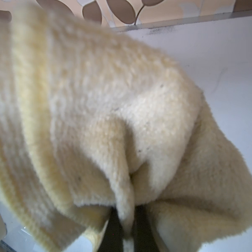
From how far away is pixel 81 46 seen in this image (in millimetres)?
46

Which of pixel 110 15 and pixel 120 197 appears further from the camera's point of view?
pixel 110 15

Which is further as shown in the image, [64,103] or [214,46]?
[214,46]

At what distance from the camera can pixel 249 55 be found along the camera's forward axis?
33.8 cm

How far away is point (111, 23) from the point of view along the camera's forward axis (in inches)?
18.12

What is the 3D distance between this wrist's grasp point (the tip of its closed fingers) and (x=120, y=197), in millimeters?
29

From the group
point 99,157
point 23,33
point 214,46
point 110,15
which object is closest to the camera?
point 23,33

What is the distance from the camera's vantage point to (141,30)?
43.1 centimetres

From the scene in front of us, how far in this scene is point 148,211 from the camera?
8.5 cm

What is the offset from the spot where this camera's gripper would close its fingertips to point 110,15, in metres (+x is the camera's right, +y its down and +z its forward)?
(-0.046, -0.370, 0.338)

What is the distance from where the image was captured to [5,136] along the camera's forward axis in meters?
0.054

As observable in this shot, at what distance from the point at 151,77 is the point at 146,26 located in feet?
1.535

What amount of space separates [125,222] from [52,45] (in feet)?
0.261

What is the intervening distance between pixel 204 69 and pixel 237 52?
79 millimetres

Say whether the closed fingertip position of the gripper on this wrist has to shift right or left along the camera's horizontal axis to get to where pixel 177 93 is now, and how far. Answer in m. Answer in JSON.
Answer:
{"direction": "right", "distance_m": 0.021}

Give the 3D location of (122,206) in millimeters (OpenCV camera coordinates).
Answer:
(-2, 38, 72)

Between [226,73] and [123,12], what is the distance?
0.331 meters

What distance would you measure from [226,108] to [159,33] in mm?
265

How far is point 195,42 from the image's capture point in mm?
379

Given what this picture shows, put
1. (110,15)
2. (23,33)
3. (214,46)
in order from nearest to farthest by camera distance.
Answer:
1. (23,33)
2. (214,46)
3. (110,15)

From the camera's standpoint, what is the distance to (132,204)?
74mm

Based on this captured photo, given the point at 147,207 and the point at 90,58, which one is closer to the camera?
the point at 90,58

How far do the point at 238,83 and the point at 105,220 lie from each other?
399 millimetres

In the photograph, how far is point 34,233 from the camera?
7.8cm

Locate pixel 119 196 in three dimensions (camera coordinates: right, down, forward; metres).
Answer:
(-0.003, 0.033, 0.072)

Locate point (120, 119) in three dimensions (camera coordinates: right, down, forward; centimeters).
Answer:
(-0.3, -0.3, 6.2)

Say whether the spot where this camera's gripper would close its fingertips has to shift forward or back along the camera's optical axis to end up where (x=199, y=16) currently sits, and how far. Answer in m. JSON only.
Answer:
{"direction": "forward", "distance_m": 0.299}
